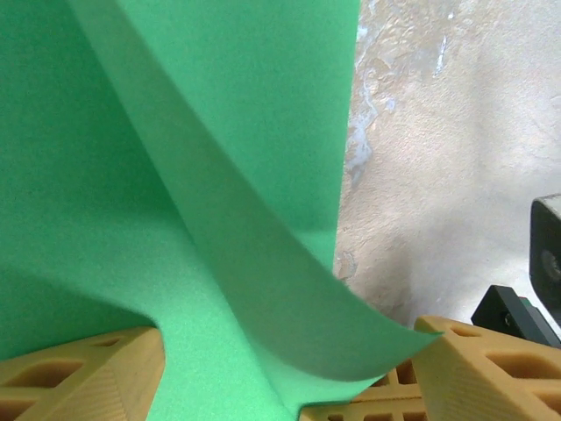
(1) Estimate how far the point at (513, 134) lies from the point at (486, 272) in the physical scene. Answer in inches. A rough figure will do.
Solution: 3 inches.
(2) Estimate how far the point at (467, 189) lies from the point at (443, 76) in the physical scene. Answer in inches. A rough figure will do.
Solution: 2 inches.
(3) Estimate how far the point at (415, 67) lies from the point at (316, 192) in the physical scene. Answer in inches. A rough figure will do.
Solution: 2 inches.
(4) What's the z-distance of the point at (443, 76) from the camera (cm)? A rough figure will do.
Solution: 12 centimetres.
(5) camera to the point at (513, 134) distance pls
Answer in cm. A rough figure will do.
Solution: 16 centimetres.
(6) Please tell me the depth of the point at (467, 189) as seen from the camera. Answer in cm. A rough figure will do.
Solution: 15 centimetres.
